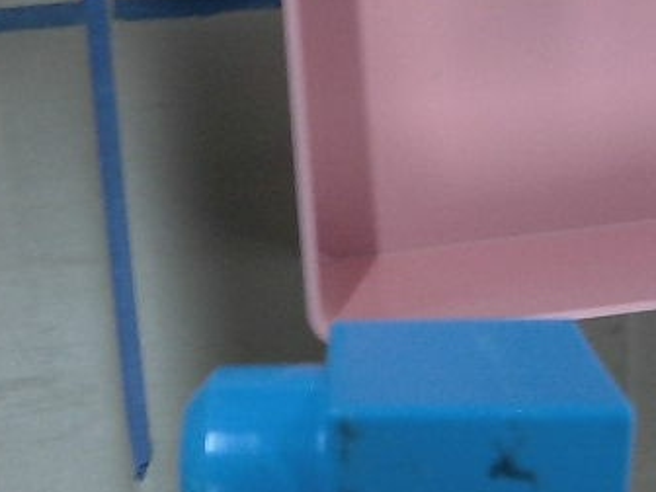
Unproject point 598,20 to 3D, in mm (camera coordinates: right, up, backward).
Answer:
(122, 102, -408)

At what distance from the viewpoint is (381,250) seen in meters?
0.418

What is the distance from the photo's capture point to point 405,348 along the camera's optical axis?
0.129m

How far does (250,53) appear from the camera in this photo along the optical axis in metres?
0.400

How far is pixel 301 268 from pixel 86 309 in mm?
100

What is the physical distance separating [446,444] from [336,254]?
0.305 m

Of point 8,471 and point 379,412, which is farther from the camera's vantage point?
point 8,471

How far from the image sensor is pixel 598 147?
0.419 meters

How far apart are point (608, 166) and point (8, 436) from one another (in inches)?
12.03

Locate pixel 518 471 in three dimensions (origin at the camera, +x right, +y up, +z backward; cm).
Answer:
(2.4, -2.8, -11.3)

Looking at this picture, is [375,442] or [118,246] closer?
[375,442]

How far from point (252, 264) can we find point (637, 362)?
0.634 feet

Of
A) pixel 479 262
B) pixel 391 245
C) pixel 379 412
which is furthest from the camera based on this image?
pixel 391 245

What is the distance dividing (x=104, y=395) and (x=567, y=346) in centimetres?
32.9

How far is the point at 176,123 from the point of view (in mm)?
403

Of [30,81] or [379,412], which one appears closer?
[379,412]

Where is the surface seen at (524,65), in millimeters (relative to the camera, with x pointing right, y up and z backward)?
(89, 82, -408)

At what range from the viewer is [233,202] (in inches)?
16.21

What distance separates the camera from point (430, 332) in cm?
13.4

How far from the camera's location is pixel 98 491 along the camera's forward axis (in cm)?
43.1

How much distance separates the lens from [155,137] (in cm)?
40.4

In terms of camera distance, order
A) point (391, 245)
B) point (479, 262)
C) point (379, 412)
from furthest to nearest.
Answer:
point (391, 245)
point (479, 262)
point (379, 412)

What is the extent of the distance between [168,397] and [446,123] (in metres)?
0.181
